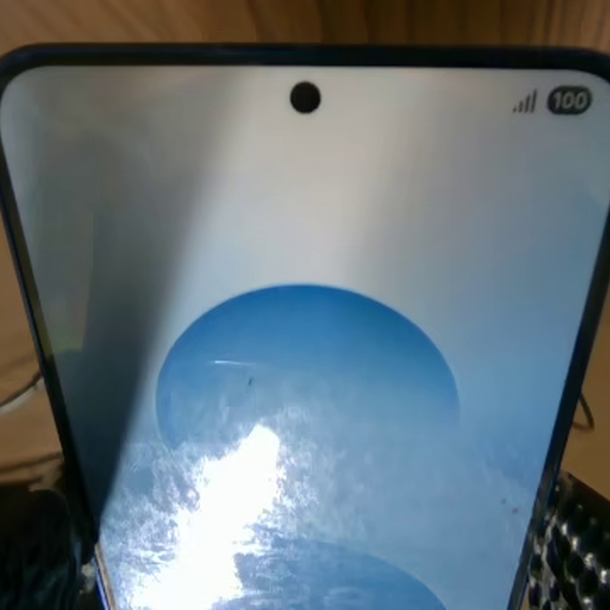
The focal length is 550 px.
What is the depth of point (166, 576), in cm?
10.2
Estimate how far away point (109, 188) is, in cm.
7.3
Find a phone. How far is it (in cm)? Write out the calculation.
Position in the image: (316, 221)
Opposite edges: (33, 327), (595, 327)
Apparent span = 595 - 33 = 562 px
True span: about 8.2 cm
Depth = focal length * true span / apparent span = 550 * 8.2 / 562 = 8.0 cm
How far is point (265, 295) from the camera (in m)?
0.078
